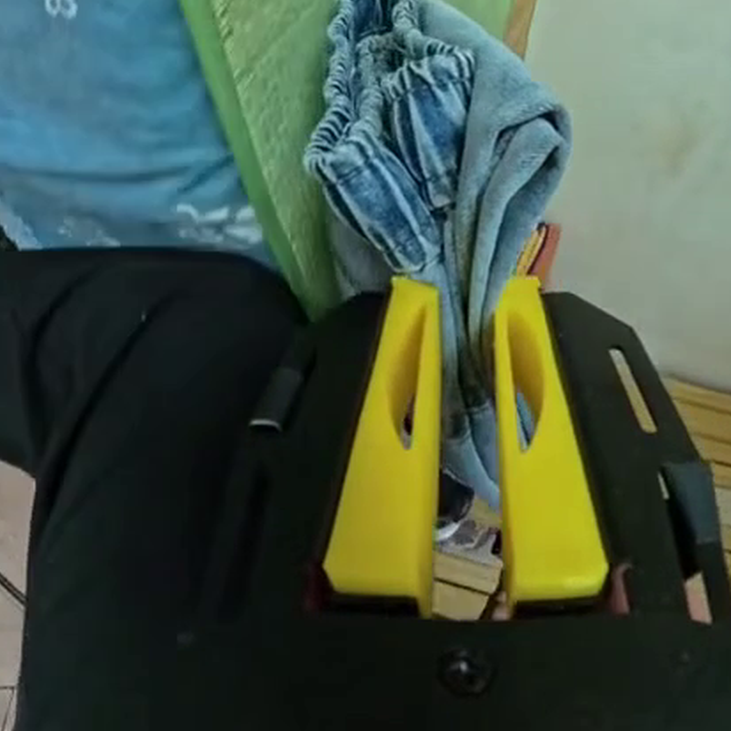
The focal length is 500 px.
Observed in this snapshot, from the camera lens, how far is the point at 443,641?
0.054 m

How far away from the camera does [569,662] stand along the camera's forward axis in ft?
0.160

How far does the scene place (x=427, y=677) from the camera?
2.01 inches

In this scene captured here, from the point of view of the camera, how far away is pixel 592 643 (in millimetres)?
50

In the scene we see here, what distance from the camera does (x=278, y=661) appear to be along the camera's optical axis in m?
0.055

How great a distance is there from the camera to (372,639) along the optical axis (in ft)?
0.181

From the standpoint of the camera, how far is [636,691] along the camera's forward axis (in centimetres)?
4.4

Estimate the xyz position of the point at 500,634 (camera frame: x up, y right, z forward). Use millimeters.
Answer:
(-32, 14, 53)

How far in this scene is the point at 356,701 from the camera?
5.0 centimetres

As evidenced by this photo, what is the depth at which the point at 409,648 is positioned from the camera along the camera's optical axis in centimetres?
5.4
